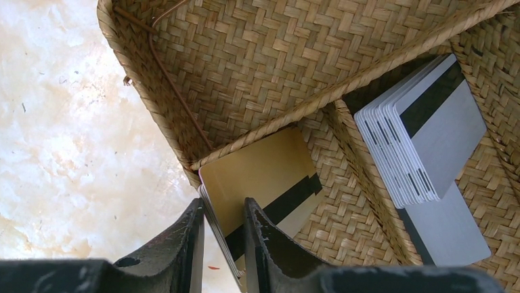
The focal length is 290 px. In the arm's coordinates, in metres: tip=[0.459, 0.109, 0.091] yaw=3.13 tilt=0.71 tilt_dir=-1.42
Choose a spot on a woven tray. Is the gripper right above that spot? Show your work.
Woven tray: at (263, 59)
Going straight down, the gripper lands at: (225, 205)
Offset right in the image ≈ 0.015 m
Offset up in the image ≈ 0.082 m
Image right, in the arm's axes = (cos(yaw), sin(yaw)) = (cos(3.13), sin(3.13)) = (-1.000, 0.012)
Image up, in the arm's axes = (-sin(yaw), cos(yaw)) = (-0.012, -1.000)
Move = offset right × image right + offset up × image up = 0.015 × (-1.000, 0.012) + 0.082 × (-0.012, -1.000) = (-0.016, -0.082) m
New position = tip + move = (0.459, 0.109) + (-0.016, -0.082) = (0.443, 0.027) m
Distance to move = √((-0.016)² + (-0.082)²) = 0.084 m
Lined up (within 0.02 m)? 0.084 ≥ 0.02, so no
